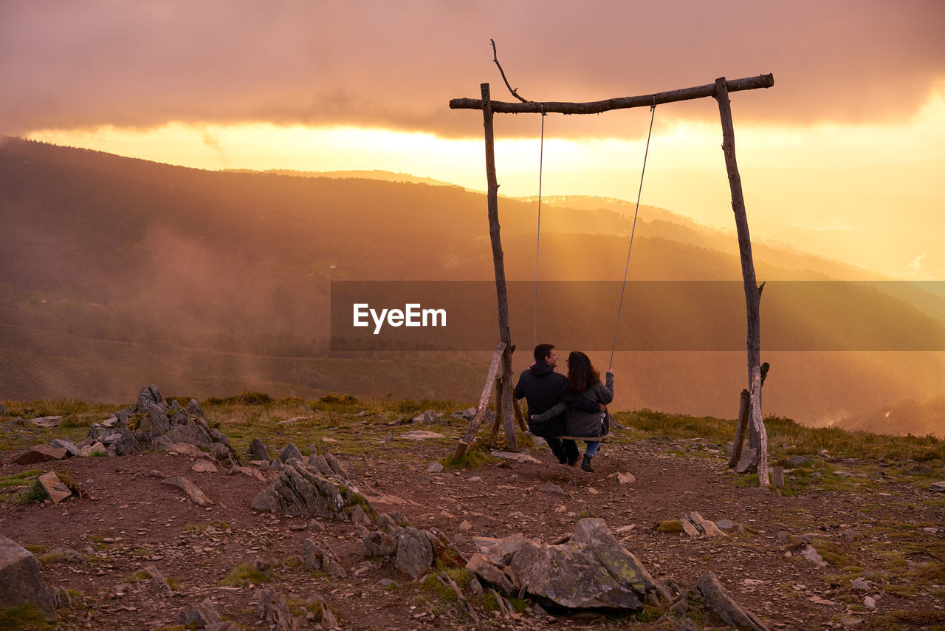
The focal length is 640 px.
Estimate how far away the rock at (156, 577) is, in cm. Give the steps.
Edges: (147, 566), (169, 592)
True span ≈ 30.5 cm
Span in pixels = √((169 − 147)² + (592 − 566)²) = 34 px
Depth = focal length × true span / span in pixels = 640 × 30.5 / 34 = 574.1 cm
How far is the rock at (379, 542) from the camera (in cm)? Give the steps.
Edges: (363, 544), (396, 544)
True span ≈ 34.0 cm
Span in pixels = 396 − 363 = 33 px
Depth = focal length × true span / span in pixels = 640 × 34.0 / 33 = 659.4 cm
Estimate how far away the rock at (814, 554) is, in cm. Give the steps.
Edges: (806, 545), (825, 566)
True span ≈ 31.6 cm
Span in pixels = √((825 − 806)² + (566 − 545)²) = 28 px
Depth = focal length × true span / span in pixels = 640 × 31.6 / 28 = 722.3 cm
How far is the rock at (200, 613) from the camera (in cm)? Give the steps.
Edges: (180, 621), (216, 609)
True span ≈ 29.9 cm
Span in pixels = √((216 − 180)² + (621 − 609)²) = 38 px
Depth = focal length × true span / span in pixels = 640 × 29.9 / 38 = 503.6 cm
